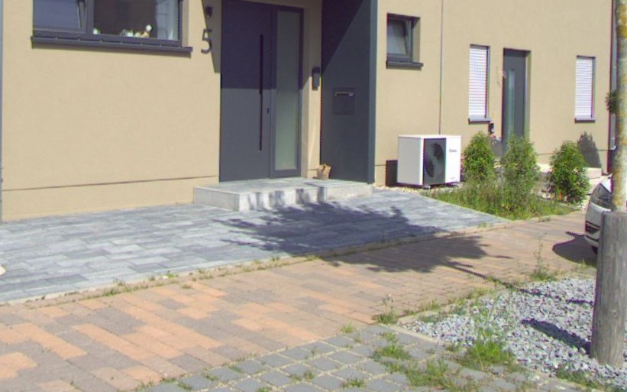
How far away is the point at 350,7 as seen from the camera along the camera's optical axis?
432 inches

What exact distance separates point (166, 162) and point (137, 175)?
46cm

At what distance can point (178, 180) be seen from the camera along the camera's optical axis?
31.4 ft

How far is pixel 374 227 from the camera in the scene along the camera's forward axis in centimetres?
897

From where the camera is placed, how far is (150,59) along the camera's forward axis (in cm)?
904

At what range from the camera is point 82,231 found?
732 cm

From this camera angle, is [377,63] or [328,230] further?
[377,63]

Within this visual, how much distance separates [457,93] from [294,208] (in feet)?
18.6

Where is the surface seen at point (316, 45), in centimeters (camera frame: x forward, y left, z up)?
(1126, -4, 214)

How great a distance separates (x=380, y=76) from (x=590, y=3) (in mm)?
7450

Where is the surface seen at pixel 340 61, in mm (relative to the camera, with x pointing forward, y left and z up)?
(11196, -379, 1889)

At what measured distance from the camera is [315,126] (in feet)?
37.4

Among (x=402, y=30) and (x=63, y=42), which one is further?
(x=402, y=30)

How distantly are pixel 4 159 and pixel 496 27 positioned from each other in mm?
10117

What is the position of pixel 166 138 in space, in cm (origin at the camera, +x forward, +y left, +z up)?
(935, 183, 67)

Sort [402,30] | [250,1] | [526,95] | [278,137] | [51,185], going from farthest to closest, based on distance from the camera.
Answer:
[526,95]
[402,30]
[278,137]
[250,1]
[51,185]

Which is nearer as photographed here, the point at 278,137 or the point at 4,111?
the point at 4,111

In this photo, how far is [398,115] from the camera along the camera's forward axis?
12856 mm

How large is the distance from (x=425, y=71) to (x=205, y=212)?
19.4ft

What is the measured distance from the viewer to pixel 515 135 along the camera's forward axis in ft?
43.8

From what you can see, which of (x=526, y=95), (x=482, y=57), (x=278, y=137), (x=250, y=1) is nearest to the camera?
(x=250, y=1)

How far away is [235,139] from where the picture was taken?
34.1 ft

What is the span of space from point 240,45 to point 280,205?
2341 mm
